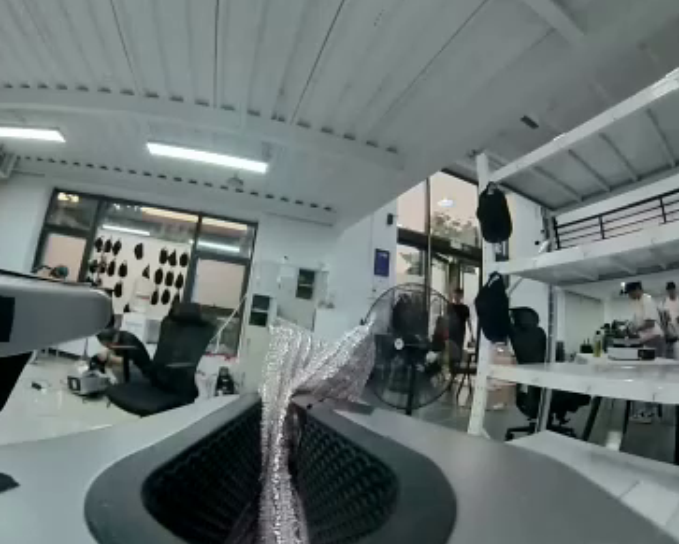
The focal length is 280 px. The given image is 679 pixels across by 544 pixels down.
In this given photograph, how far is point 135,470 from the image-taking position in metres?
0.047

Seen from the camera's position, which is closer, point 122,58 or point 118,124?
point 122,58

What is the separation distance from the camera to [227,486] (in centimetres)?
7.6

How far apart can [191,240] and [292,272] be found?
5.144ft

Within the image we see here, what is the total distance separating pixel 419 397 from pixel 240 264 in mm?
2985

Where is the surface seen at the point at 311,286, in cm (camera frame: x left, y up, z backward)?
(37.8, -20.8, -386.9)

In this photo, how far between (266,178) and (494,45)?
2770 mm

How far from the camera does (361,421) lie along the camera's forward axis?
0.298 feet

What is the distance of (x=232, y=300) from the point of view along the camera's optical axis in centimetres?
375.2

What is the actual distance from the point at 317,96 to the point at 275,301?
2503 millimetres

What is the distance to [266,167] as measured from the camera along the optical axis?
250.0cm

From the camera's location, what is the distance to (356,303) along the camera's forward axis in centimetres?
423.8

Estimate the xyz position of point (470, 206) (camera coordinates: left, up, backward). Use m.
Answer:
(-2.668, 1.275, -5.588)

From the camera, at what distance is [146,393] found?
1545 mm

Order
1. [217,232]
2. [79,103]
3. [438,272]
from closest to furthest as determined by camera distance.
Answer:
[79,103] < [217,232] < [438,272]

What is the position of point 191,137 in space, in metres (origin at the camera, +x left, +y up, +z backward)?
(1.441, 1.369, -2.392)

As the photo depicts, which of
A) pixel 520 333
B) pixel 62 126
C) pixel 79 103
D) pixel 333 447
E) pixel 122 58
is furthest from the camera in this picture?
pixel 62 126

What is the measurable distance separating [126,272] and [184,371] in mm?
2620

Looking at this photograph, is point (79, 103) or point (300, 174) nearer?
point (79, 103)

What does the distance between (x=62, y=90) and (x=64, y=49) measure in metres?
0.605

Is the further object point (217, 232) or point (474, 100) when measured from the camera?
point (217, 232)

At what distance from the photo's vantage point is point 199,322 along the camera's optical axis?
75.94 inches

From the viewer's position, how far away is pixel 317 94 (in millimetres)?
2012
